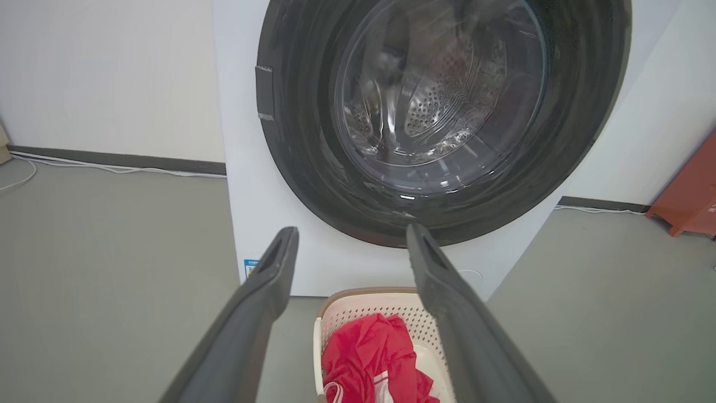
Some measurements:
[request] Depth reading at the basket at 369,308 (m)? Digits only.
[reply] 0.507
[request] From where this photo was taken, how far away is the surface at 67,380 (m)? Digits only.
[reply] 0.421
[request] Is the surface at 133,348 in excess of 1 m from the lens? Yes or no?
[reply] No
[request] camera to the surface at 331,74 distance pls
Measure in m. Digits only.
[reply] 0.353
[request] Is the surface at 484,76 farther from the camera than the surface at 585,212, or is it the other way around?
[reply] surface at 585,212
[request] What's the range from the camera to the surface at 285,128 (m)? Digits only.
[reply] 0.361
[request] Distance from the basket at 369,308 to the surface at 133,348 (m)? Digits only.
[reply] 0.440
[request] Can you tell how far the surface at 374,87 is from the camera (m)? Digits only.
[reply] 0.398
